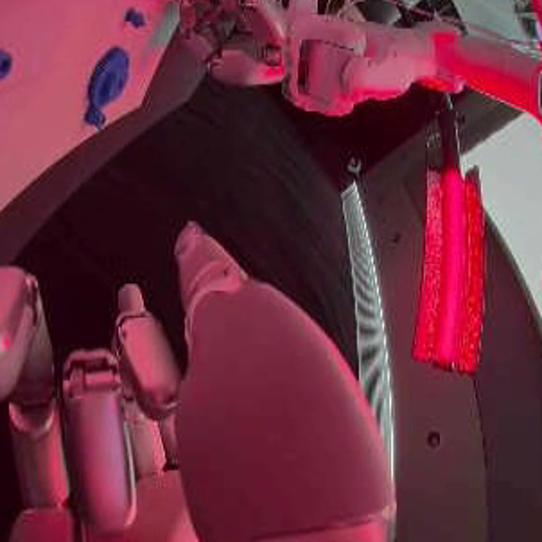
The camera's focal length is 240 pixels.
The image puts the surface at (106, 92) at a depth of 8 inches.
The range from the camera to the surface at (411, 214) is 79 inches.
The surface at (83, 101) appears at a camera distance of 8 inches.
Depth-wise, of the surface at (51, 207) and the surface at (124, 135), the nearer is the surface at (51, 207).
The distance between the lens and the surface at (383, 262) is 79 inches.
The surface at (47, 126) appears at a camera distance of 6 inches.
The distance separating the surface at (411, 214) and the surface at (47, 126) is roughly 93 inches.
